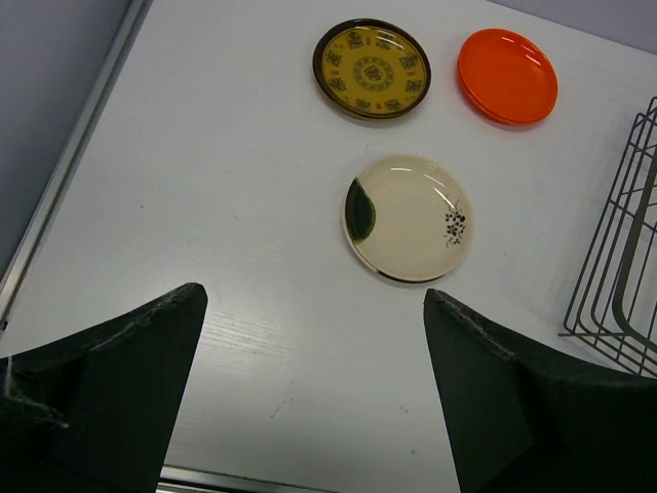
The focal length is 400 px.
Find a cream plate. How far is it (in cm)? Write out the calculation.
Pixel: (407, 213)
Endpoints: (361, 172), (454, 266)
Size in pixels = √((454 - 361)² + (266 - 172)²) = 132 px
Real size ≈ 14.9 cm
Depth = focal length · real size / size in pixels = 400 · 14.9 / 132 = 45.2 cm
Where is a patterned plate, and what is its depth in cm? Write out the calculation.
Pixel: (371, 67)
Endpoints: (332, 29), (411, 108)
Size in pixels = √((411 - 332)² + (108 - 29)²) = 112 px
Real size ≈ 14.8 cm
Depth = focal length · real size / size in pixels = 400 · 14.8 / 112 = 52.9 cm
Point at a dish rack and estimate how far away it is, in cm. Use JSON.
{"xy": [606, 288], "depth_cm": 48.4}
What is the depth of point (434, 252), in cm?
45.5
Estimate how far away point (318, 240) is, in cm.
43.9
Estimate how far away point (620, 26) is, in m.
0.61
